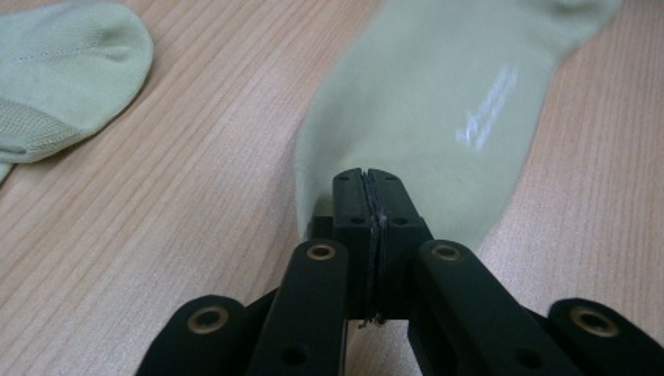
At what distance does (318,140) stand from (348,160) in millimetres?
11

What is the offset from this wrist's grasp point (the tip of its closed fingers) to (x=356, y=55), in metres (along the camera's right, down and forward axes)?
(0.000, -0.061, 0.023)

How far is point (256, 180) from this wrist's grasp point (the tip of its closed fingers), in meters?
0.04

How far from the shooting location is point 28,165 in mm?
120

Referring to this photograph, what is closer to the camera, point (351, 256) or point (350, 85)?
point (351, 256)

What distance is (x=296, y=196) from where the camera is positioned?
0.361 feet

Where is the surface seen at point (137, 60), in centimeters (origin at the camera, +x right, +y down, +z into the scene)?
(-7.8, -5.1, 13.4)

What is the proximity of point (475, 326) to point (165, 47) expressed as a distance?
156mm

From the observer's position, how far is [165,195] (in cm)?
11.6

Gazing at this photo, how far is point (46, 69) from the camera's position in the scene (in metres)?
0.13

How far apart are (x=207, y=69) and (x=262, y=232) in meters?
0.08

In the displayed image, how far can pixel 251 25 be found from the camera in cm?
15.3

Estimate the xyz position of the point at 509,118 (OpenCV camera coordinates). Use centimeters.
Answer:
(6.9, -2.7, 13.1)

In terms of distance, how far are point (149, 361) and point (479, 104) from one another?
0.13 metres

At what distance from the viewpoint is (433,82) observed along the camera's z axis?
137 millimetres

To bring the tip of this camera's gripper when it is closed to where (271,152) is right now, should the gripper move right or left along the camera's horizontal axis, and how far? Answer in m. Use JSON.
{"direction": "left", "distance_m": 0.032}

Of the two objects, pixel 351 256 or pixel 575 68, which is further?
pixel 575 68

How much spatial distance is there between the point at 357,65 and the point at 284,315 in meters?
0.10

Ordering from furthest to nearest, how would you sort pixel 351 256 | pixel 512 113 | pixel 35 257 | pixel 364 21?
1. pixel 364 21
2. pixel 512 113
3. pixel 35 257
4. pixel 351 256

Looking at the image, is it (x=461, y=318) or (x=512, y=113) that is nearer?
(x=461, y=318)

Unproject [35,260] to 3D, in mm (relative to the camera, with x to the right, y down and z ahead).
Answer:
(-93, 23, 105)

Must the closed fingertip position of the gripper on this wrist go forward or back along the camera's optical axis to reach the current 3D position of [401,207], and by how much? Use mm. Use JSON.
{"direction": "back", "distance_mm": 32}

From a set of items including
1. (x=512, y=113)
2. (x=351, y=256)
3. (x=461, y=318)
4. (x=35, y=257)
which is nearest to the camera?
(x=461, y=318)

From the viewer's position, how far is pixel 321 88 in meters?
0.13

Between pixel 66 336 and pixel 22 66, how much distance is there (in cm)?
10.3

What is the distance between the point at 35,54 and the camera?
0.13 m

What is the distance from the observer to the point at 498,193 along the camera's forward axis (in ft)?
0.39
